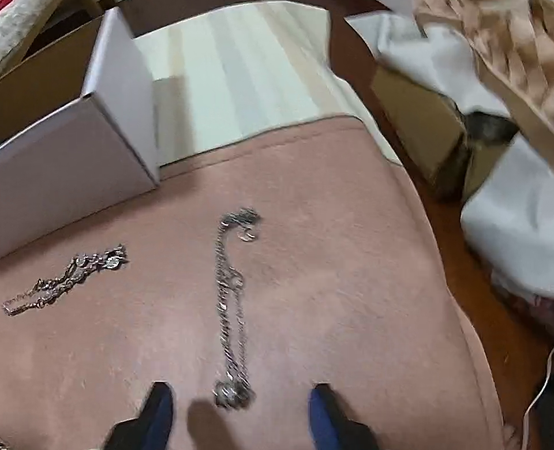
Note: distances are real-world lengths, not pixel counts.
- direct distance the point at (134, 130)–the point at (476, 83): 63.3 cm
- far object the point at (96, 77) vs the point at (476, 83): The point at (476, 83)
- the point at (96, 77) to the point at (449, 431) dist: 20.2 cm
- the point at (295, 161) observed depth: 17.9 cm
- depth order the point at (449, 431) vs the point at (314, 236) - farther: The point at (314, 236)
